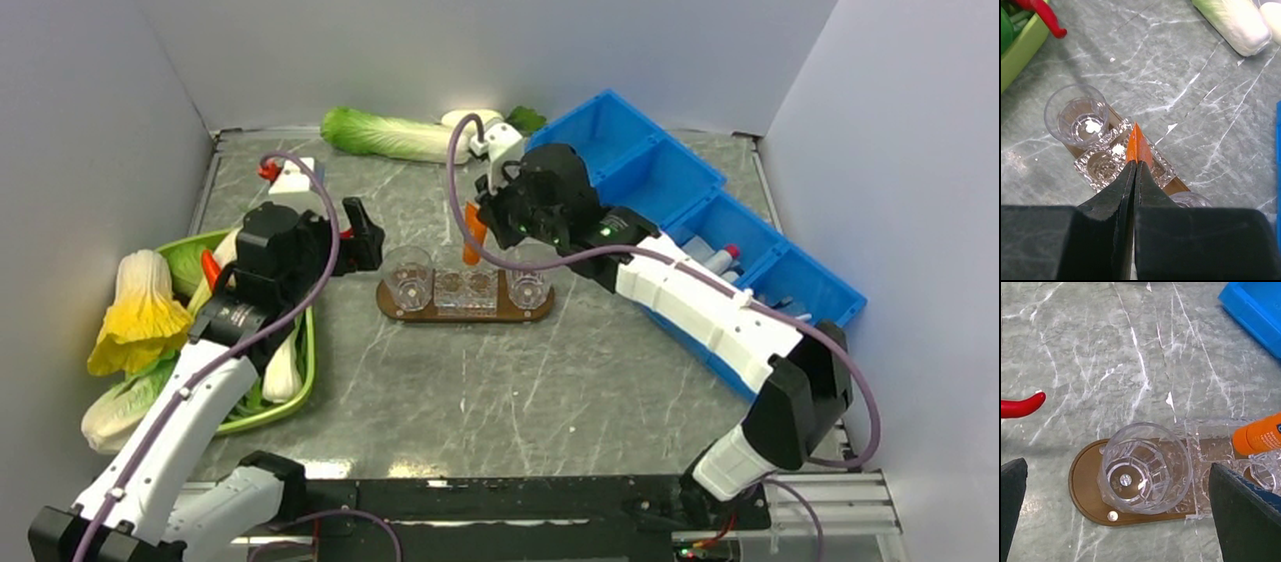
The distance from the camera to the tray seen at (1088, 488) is 14.1 inches.
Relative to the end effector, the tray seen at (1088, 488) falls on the left.
